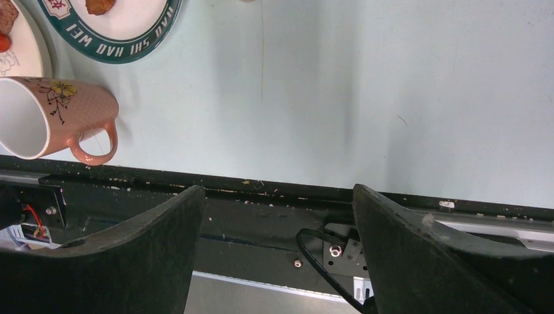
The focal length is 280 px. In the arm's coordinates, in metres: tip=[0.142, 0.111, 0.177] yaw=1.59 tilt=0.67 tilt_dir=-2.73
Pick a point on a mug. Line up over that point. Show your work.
Mug: at (56, 111)
Where the gripper would land: (324, 133)
Gap right in the image ≈ -0.251 m
Gap up in the image ≈ 0.027 m
Image right, in the arm's axes = (cos(yaw), sin(yaw)) = (cos(1.59), sin(1.59)) = (-0.019, 1.000)
Image up, in the arm's axes = (-sin(yaw), cos(yaw)) = (-1.000, -0.019)
Move = gap right · image right + gap up · image up = -0.251 · (-0.019, 1.000) + 0.027 · (-1.000, -0.019) = (-0.022, -0.252) m
Goal = tip + move = (0.142, 0.111) + (-0.022, -0.252) = (0.120, -0.141) m
Length of the move = √((-0.022)² + (-0.252)²) = 0.253 m
Lined up before the move (within 0.02 m)? 0.253 ≥ 0.02, so no
